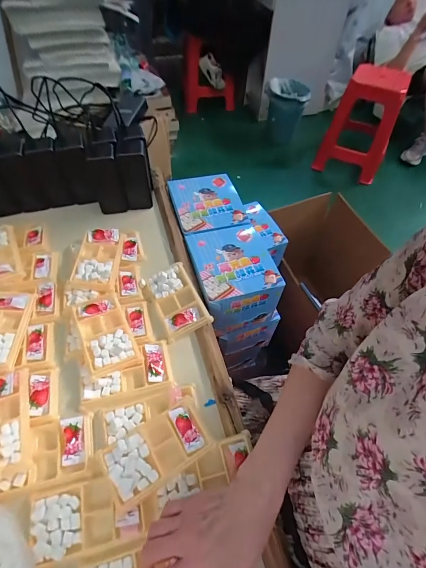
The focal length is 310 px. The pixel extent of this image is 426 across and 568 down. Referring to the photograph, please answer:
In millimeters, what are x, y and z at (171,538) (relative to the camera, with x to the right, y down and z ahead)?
(-40, 249, 298)

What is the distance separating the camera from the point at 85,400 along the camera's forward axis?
43.0cm

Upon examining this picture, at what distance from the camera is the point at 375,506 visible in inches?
9.21

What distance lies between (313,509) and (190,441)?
0.511 ft

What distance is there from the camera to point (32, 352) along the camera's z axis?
468mm

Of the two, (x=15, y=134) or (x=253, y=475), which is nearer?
(x=253, y=475)

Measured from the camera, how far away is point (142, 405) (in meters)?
0.431

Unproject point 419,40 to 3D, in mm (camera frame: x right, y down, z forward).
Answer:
(1056, -1245, 1606)

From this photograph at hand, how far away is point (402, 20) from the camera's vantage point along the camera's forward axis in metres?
1.731

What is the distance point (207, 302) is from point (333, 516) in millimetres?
339

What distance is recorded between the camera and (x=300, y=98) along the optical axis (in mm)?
1721

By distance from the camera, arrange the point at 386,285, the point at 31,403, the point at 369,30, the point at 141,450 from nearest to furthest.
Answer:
the point at 386,285, the point at 141,450, the point at 31,403, the point at 369,30

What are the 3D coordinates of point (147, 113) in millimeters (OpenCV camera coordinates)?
(-165, -427, 776)

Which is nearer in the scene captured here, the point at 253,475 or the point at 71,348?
the point at 253,475

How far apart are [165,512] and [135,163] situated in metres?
0.538

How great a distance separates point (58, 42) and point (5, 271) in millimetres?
1354

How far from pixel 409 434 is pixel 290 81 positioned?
2013 millimetres

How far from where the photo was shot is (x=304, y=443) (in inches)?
13.08

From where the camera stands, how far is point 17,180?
0.594 metres

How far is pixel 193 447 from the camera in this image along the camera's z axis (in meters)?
0.387

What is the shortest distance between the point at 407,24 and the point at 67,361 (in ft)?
7.791

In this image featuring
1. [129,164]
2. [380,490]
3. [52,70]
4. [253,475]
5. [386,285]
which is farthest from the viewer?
[52,70]

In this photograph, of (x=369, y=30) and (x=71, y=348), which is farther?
(x=369, y=30)
